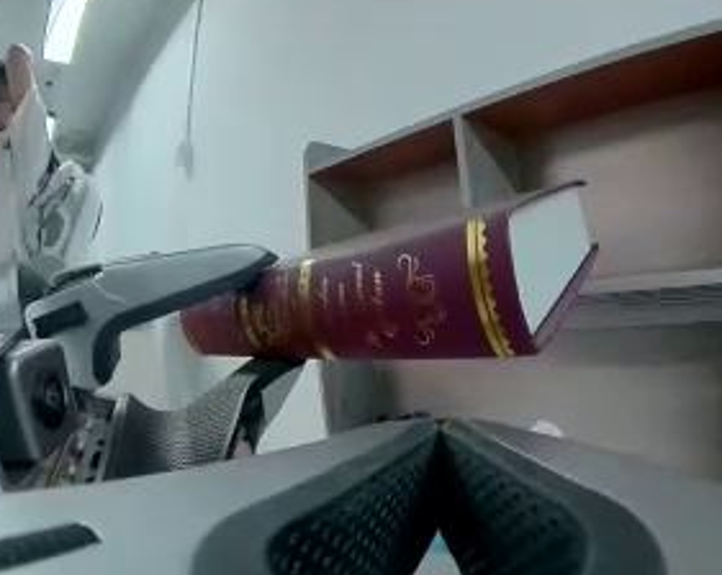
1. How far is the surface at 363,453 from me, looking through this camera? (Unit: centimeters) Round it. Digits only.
9
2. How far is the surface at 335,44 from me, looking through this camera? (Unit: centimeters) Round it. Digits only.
82
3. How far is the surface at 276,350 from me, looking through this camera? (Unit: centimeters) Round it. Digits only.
18
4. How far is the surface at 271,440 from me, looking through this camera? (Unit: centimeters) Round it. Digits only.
108
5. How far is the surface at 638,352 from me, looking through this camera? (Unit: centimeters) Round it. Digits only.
40
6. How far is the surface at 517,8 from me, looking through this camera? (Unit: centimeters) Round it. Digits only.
48
